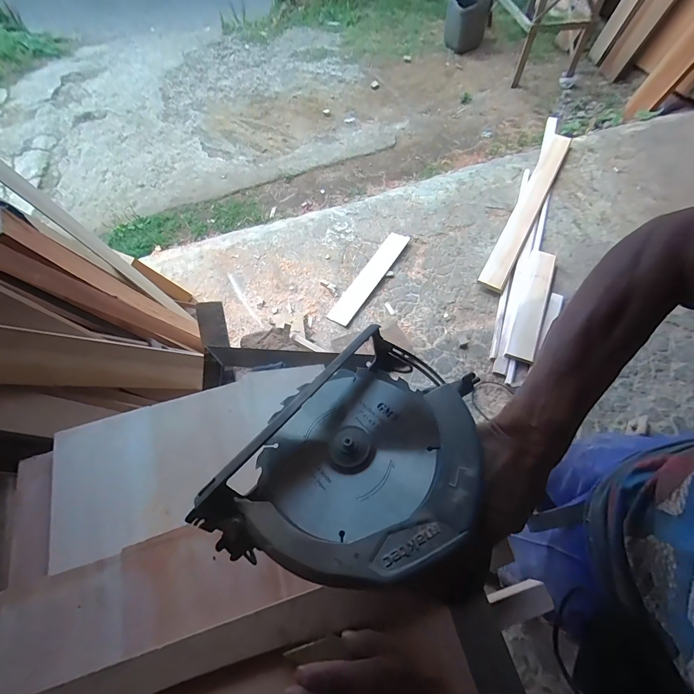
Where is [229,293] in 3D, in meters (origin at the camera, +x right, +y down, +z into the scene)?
(-0.556, -0.252, 1.654)

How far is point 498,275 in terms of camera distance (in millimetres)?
1613

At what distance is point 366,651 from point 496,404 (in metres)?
1.154

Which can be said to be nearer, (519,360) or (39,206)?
(39,206)

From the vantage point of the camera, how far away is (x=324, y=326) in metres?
1.562

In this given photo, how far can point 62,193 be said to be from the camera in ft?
7.086

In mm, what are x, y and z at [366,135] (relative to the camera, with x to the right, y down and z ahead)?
(124, -1379, 2271)

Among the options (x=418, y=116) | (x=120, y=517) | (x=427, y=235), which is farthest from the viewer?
(x=418, y=116)

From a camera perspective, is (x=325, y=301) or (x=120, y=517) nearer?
(x=120, y=517)

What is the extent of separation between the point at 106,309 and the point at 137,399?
0.266 meters

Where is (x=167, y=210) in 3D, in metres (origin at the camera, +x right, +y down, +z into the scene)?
(-1.037, -0.788, 2.015)

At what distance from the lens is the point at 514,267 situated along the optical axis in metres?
1.619

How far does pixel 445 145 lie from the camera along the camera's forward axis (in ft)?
7.422

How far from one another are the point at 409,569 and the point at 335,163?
2284 mm

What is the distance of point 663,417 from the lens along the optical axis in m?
1.335

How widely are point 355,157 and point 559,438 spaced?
90.53 inches

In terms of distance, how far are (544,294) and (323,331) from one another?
1.020 metres

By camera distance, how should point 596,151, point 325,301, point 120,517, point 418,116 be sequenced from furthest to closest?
point 418,116 → point 596,151 → point 325,301 → point 120,517

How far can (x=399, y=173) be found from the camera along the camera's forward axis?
2137mm

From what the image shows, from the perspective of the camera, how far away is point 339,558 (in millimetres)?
254

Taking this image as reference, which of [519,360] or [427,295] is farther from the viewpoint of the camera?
[427,295]

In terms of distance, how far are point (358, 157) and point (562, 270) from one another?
4.535 ft

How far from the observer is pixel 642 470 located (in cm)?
39.4
